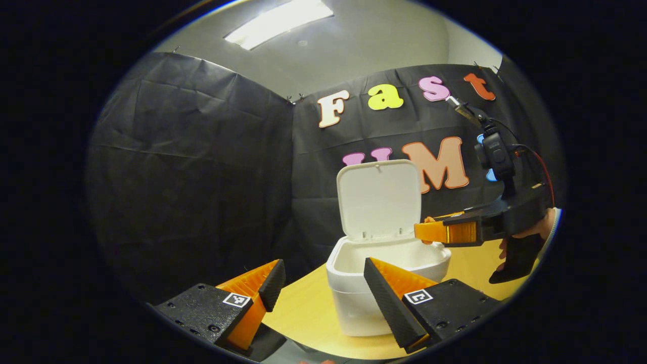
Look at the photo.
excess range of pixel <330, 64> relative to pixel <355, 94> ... 46.8cm
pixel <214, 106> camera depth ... 56.7cm
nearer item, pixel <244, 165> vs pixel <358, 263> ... Pixel <358, 263>
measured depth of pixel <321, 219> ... 109.8cm
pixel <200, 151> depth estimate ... 54.2cm
